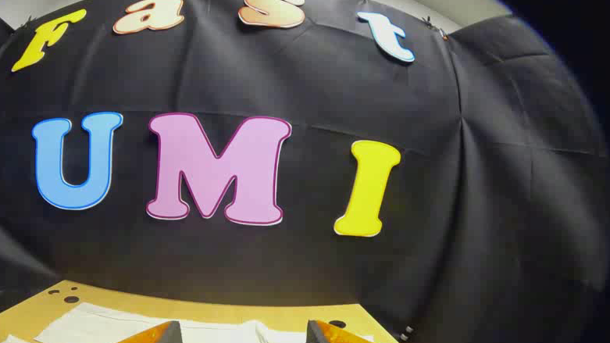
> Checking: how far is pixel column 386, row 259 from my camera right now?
76.5 cm
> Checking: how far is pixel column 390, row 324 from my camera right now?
75.0 cm
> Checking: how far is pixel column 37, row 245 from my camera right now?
39.1 cm
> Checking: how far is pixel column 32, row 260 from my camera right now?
37.2 cm
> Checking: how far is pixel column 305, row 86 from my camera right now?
63.7 cm
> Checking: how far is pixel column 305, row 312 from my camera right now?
65.7 cm
